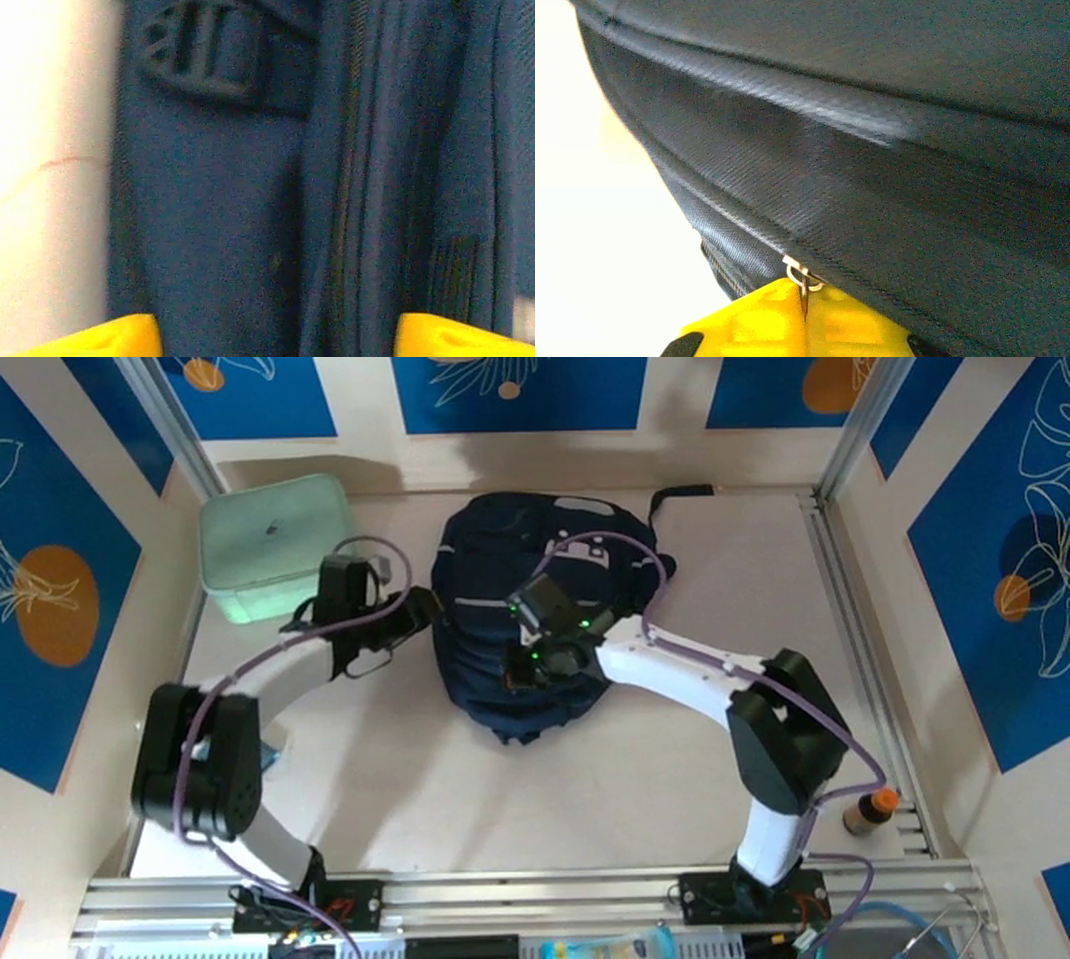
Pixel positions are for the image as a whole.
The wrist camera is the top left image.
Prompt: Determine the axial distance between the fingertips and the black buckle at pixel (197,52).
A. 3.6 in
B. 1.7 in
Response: A. 3.6 in

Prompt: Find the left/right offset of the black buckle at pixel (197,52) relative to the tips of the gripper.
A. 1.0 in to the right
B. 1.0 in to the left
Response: B. 1.0 in to the left

